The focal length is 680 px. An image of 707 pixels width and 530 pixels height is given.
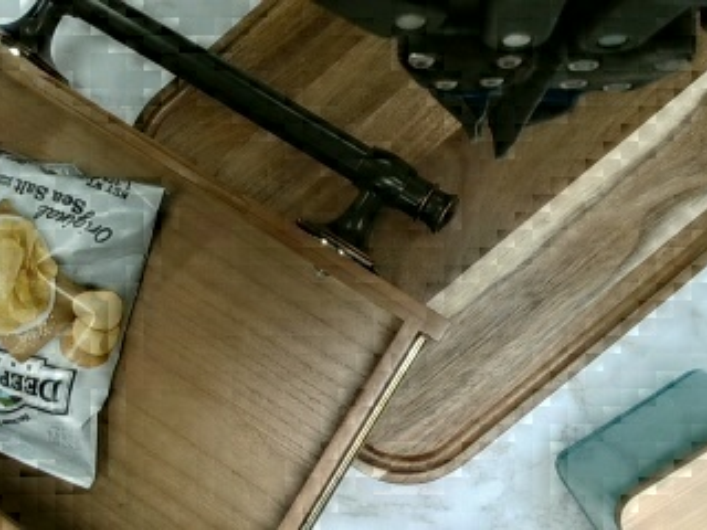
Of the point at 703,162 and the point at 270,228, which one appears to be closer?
the point at 270,228

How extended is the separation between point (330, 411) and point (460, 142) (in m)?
0.191

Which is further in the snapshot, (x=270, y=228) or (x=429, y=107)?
(x=429, y=107)

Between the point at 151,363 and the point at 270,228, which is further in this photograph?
the point at 151,363

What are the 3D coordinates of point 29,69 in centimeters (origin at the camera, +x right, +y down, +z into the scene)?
(-17.5, -10.6, 37.0)

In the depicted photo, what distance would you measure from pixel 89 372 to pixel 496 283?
0.251 m

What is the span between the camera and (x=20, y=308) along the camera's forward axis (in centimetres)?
39.8

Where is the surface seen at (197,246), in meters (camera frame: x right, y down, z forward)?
(-0.098, -0.012, 0.428)

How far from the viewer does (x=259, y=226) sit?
1.130 feet

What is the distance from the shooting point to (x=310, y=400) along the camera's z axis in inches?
16.35

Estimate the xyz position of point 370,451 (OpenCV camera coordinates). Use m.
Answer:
(0.010, 0.116, 0.424)

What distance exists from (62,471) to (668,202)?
401mm

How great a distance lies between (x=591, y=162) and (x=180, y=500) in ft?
1.084

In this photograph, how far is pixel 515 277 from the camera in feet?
1.409

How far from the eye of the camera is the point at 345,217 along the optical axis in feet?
1.189

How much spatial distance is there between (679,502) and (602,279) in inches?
6.71

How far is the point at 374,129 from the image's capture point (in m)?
0.448

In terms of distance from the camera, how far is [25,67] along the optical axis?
14.55 inches

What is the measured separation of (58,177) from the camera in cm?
40.6

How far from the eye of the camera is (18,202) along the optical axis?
15.93 inches

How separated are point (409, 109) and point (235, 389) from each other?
0.696ft
